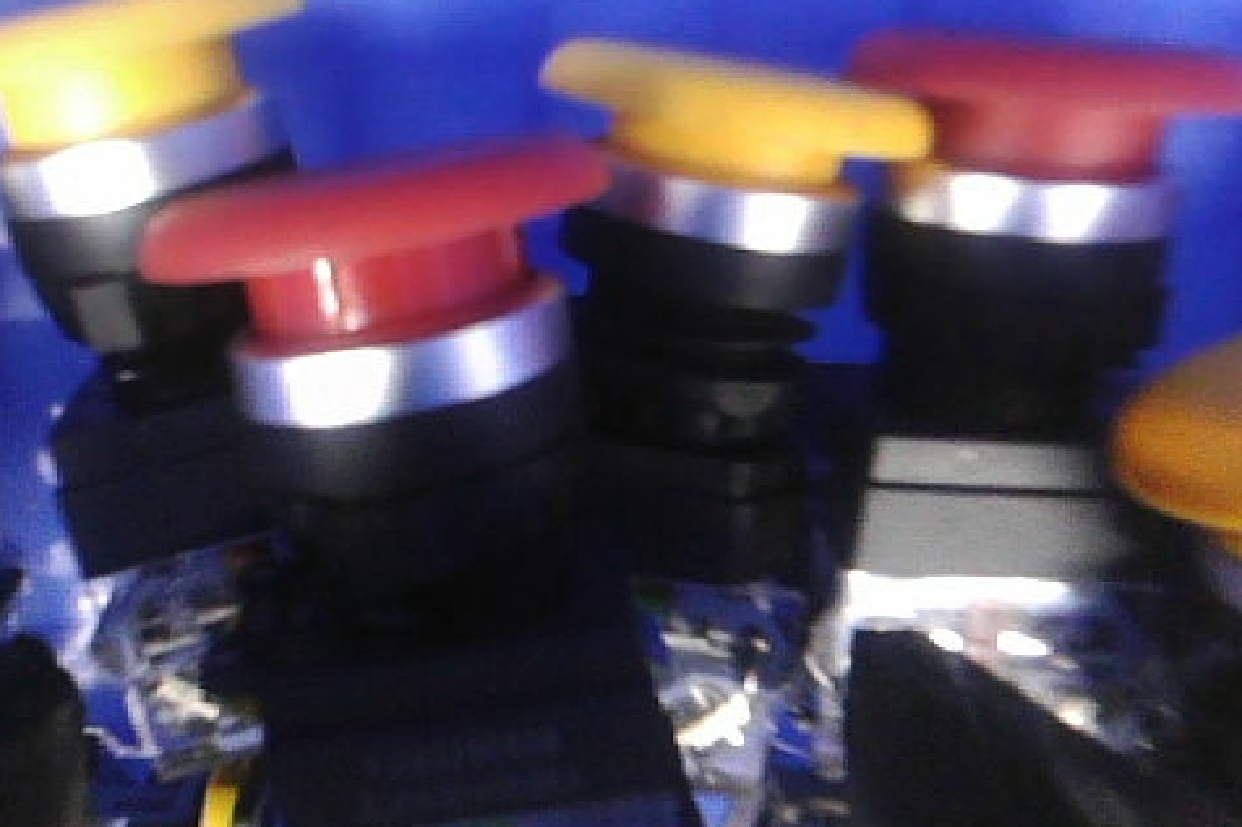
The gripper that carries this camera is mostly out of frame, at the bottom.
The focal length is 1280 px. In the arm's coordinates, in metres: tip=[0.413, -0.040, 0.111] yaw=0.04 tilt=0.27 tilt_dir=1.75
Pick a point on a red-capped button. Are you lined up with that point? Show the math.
Red-capped button: pixel (1024, 108)
Where the gripper would land: (451, 801)
Offset right in the picture ≈ 0.047 m
Offset up in the picture ≈ 0.063 m
Picture right, in the arm's axes = (cos(yaw), sin(yaw)) = (cos(0.04), sin(0.04)) = (0.999, 0.040)
Picture up, in the arm's axes = (-sin(yaw), cos(yaw)) = (-0.040, 0.999)
Move = offset right × picture right + offset up × picture up = 0.047 × (0.999, 0.040) + 0.063 × (-0.040, 0.999) = (0.044, 0.065) m
New position = tip + move = (0.413, -0.040) + (0.044, 0.065) = (0.457, 0.025) m
Length of the move = √(0.044² + 0.065²) = 0.078 m
Lined up (within 0.02 m)? 0.078 ≥ 0.02, so no
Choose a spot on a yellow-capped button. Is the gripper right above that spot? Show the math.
Yellow-capped button: pixel (136, 58)
Where the gripper would land: (451, 801)
Offset right in the picture ≈ -0.027 m
Offset up in the picture ≈ 0.063 m
Picture right, in the arm's axes = (cos(yaw), sin(yaw)) = (cos(0.04), sin(0.04)) = (0.999, 0.040)
Picture up, in the arm's axes = (-sin(yaw), cos(yaw)) = (-0.040, 0.999)
Move = offset right × picture right + offset up × picture up = -0.027 × (0.999, 0.040) + 0.063 × (-0.040, 0.999) = (-0.029, 0.062) m
New position = tip + move = (0.413, -0.040) + (-0.029, 0.062) = (0.384, 0.022) m
Length of the move = √((-0.029)² + 0.062²) = 0.068 m
Lined up (within 0.02 m)? 0.068 ≥ 0.02, so no
